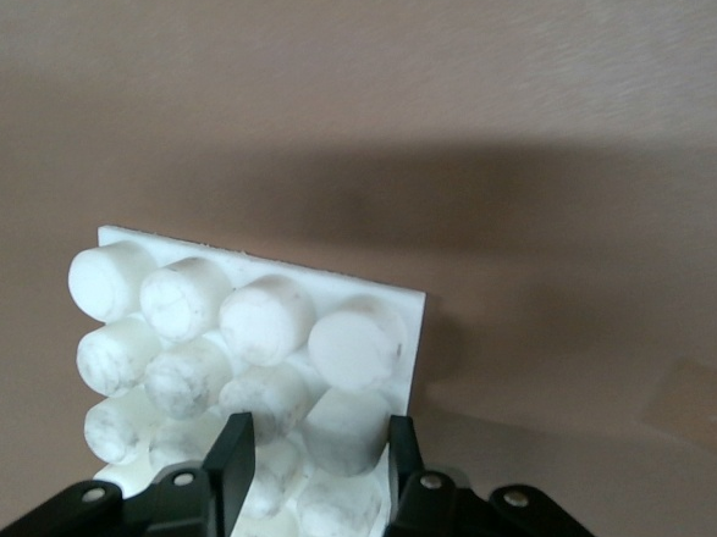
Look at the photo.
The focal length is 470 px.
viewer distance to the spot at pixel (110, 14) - 15.8 cm.
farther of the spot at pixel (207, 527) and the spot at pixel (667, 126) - The spot at pixel (667, 126).
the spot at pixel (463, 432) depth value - 15.6 cm.
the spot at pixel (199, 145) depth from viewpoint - 16.0 cm.
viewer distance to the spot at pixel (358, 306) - 13.9 cm.
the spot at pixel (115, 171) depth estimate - 17.5 cm.
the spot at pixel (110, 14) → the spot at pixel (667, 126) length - 17.3 cm.
